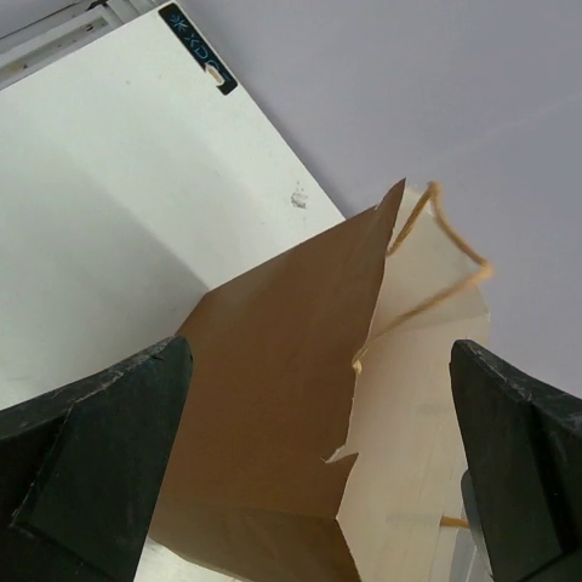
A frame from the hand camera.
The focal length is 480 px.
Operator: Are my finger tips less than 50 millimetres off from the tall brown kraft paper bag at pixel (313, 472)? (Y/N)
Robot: N.
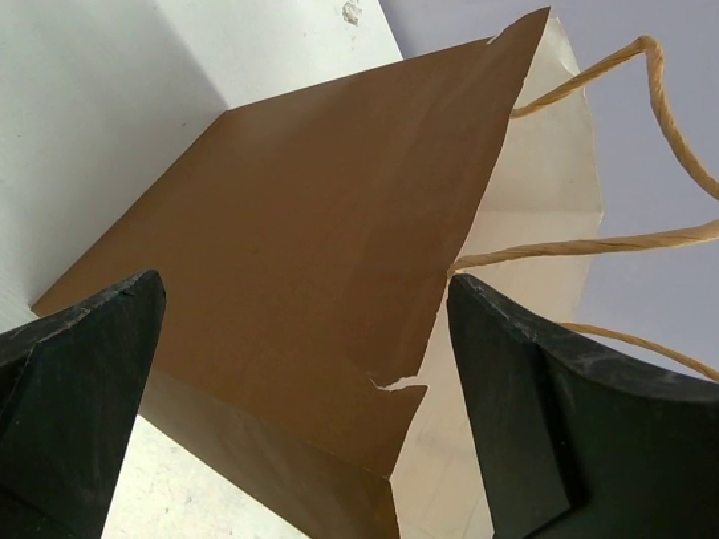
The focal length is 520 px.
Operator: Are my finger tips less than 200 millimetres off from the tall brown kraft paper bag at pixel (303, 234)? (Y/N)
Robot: Y.
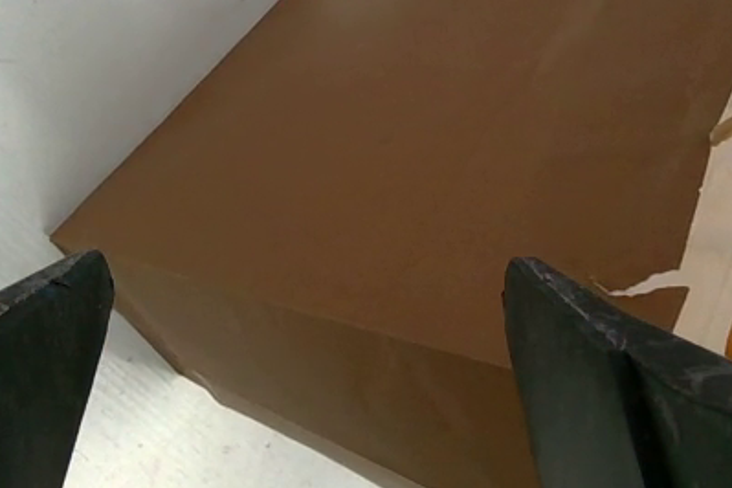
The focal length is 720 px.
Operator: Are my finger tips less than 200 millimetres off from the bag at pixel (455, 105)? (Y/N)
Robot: Y.
